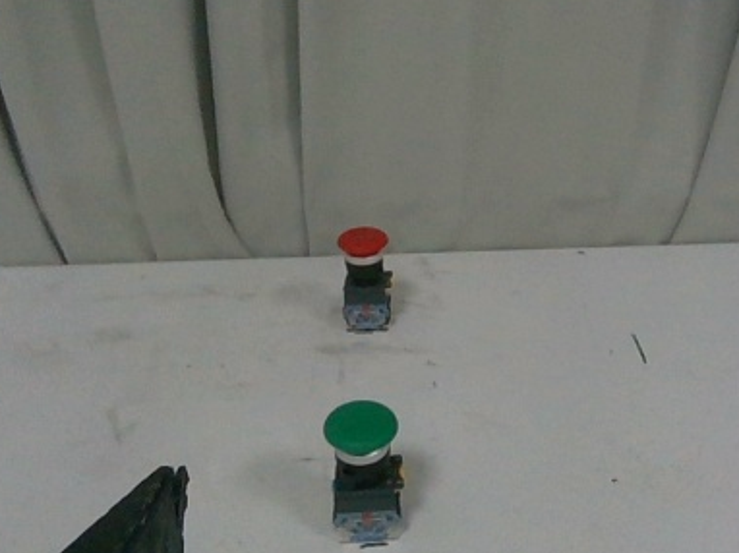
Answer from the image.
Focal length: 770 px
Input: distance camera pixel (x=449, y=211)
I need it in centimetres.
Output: 68.3 cm from the camera.
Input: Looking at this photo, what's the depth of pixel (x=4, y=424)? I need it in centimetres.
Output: About 53.4 cm from the camera.
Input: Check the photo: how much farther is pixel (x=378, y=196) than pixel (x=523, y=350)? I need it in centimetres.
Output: 10.1 cm behind.
